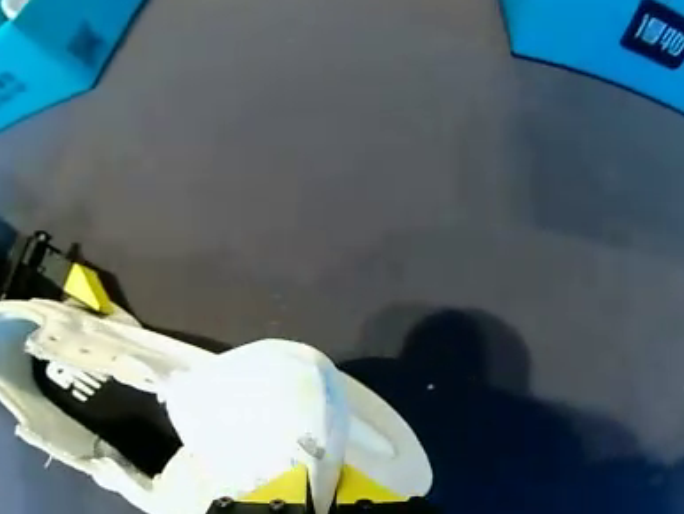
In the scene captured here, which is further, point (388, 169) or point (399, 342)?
point (388, 169)

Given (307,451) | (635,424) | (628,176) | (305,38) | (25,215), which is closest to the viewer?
(307,451)

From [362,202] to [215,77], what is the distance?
17.7cm

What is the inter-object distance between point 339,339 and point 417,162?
0.118 meters

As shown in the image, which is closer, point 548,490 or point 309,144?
point 548,490

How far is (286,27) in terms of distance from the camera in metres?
0.281

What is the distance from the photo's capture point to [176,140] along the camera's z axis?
267mm

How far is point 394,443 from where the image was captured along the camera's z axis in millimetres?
136

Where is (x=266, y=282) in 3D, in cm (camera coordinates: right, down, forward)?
(-4.5, 1.5, 22.2)

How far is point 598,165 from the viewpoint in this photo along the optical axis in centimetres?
20.6

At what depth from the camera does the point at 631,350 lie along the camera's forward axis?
17.3 cm

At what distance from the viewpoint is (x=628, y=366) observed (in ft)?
0.560

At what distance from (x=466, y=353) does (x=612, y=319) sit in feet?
0.320

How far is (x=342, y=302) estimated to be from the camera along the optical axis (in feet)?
0.692

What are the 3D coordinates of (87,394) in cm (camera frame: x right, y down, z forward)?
(-16.3, 8.1, 18.6)

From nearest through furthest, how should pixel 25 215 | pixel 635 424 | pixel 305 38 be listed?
pixel 635 424 → pixel 305 38 → pixel 25 215

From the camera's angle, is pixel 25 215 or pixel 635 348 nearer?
pixel 635 348

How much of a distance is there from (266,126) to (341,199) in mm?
82

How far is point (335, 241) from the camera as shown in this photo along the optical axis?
0.725ft

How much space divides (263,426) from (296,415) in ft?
0.042

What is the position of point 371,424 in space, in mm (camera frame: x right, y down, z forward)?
(12, 66, 137)

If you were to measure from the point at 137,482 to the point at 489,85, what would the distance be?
0.330 metres

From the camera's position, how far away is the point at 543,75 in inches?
9.04
